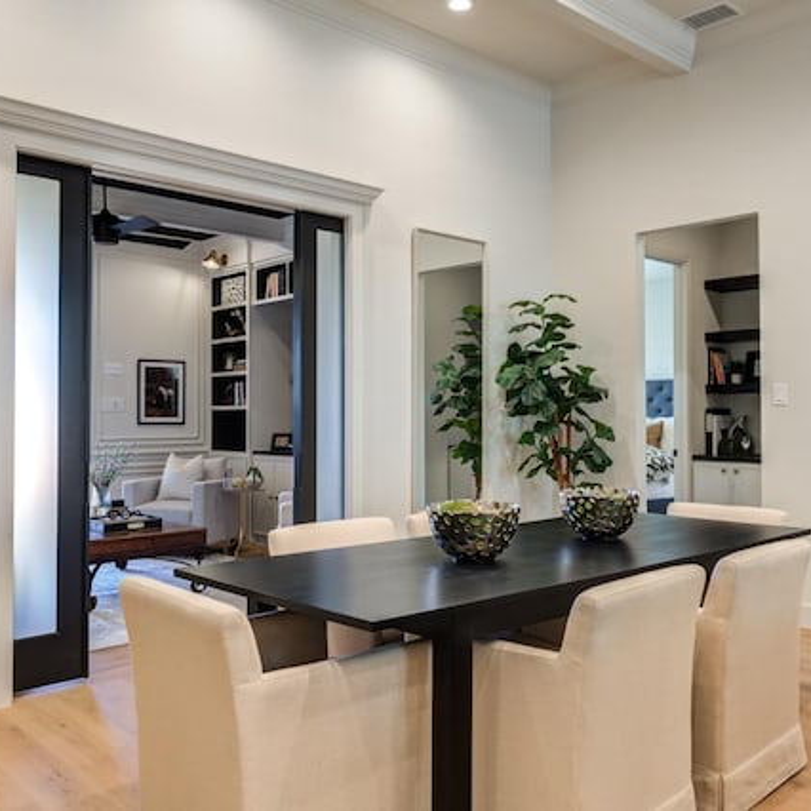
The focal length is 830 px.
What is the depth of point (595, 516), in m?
2.762
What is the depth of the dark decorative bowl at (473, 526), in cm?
230.7
